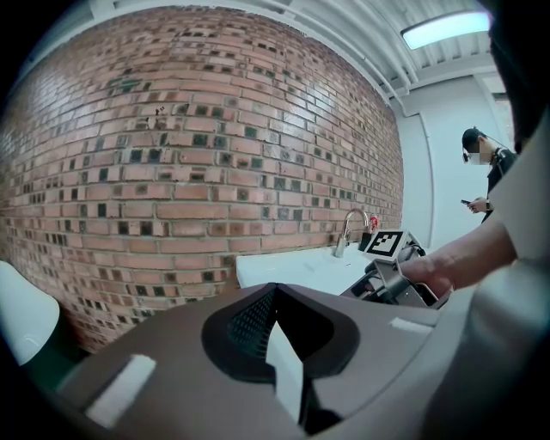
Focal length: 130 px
Where along the depth axis is point column 324, row 166, counting from the camera? Measure in centimeters.
59.3 centimetres

Work out how far point column 369, row 124 is from the camera's viewpoint. Measure in centimeters.
76.2 centimetres

Give me the range from the camera to point column 339, row 186. Measure in centimeters.
65.0 centimetres

